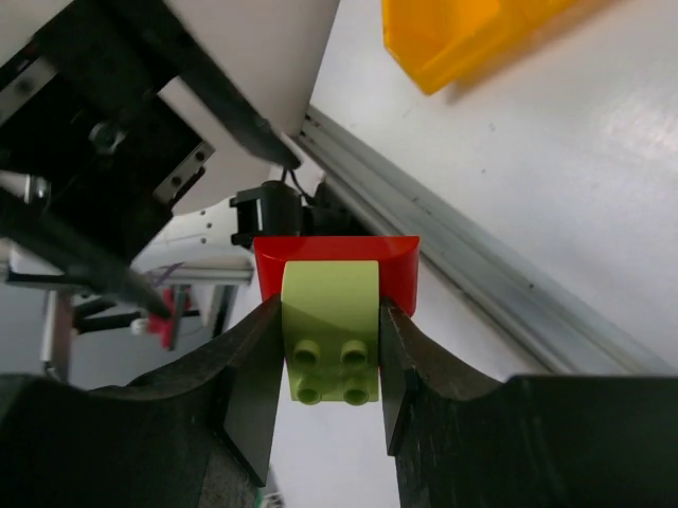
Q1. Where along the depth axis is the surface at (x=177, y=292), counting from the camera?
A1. 132.0 centimetres

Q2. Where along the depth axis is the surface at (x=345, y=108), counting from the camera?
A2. 60.2 centimetres

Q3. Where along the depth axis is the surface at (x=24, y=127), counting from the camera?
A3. 19.5 centimetres

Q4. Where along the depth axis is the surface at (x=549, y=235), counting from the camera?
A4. 33.0 centimetres

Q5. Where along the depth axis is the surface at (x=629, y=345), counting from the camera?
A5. 28.0 centimetres

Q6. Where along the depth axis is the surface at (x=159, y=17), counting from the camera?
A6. 19.1 centimetres

